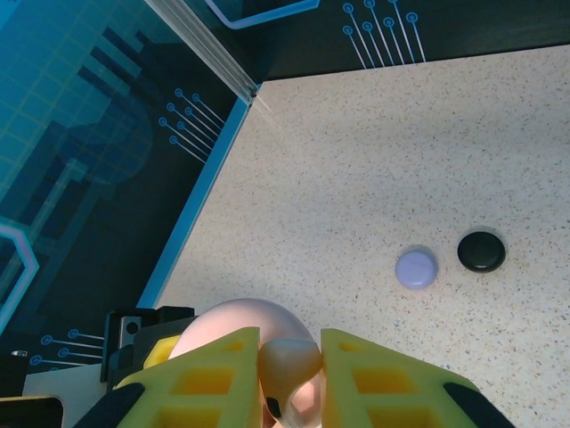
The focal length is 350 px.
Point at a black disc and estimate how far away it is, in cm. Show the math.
Position in the image: (482, 253)
Opposite edges: (481, 232), (481, 272)
Span in the image = 272 - 232 = 40 px
Actual span ≈ 4.7 cm
Distance = focal length * actual span / span in the image = 350 * 4.7 / 40 = 41.1 cm
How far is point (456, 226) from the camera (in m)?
0.44
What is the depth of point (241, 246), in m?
0.63
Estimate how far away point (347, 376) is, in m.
0.07
